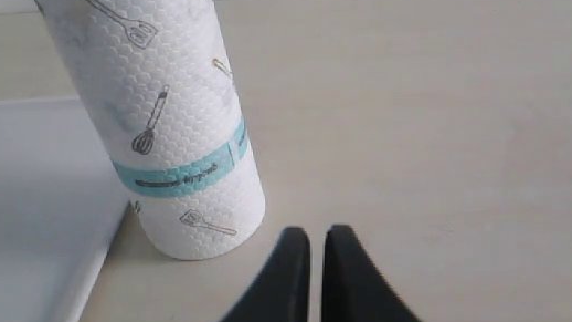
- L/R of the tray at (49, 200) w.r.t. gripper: Left
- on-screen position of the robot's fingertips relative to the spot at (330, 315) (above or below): Above
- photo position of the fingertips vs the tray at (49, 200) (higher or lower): Lower
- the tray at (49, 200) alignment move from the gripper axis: 196 mm to the left, then 124 mm down
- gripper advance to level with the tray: 257 mm
